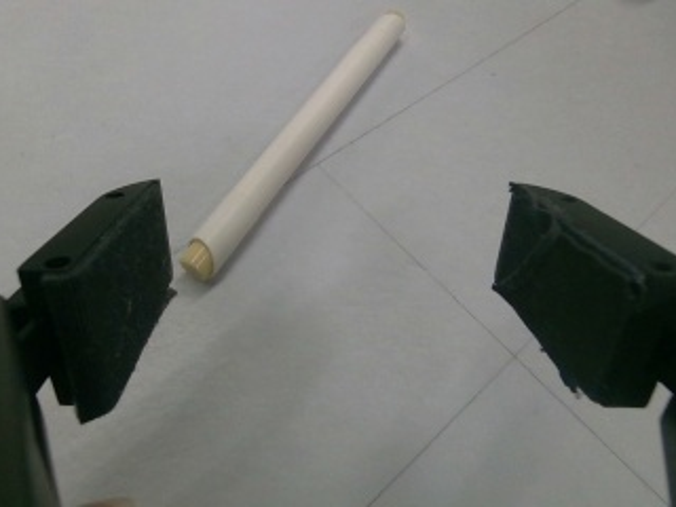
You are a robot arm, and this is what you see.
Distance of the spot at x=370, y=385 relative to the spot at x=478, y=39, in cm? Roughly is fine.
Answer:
17 centimetres
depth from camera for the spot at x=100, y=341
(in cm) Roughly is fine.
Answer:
7 centimetres
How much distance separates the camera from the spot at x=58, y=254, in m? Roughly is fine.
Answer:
0.07 metres
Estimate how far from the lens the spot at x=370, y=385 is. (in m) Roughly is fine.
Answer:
0.13 metres
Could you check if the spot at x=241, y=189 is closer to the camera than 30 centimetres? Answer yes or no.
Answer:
yes
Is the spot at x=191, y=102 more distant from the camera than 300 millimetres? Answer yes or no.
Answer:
no
